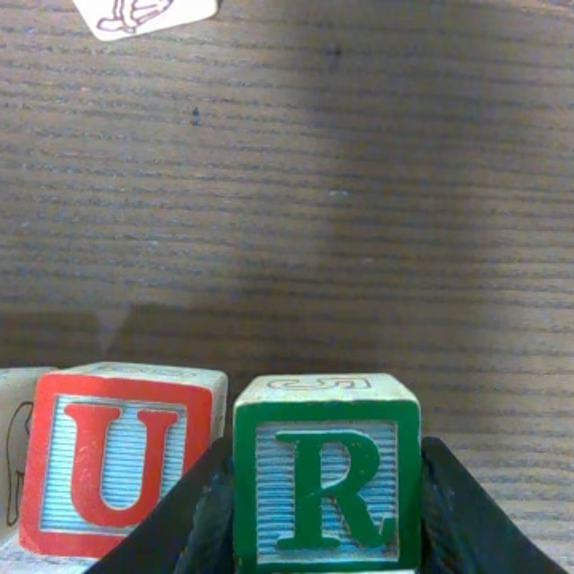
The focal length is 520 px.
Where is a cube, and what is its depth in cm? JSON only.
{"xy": [326, 428], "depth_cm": 7.9}
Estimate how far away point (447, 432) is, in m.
0.122
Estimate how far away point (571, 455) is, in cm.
12.5
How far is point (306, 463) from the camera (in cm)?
7.9
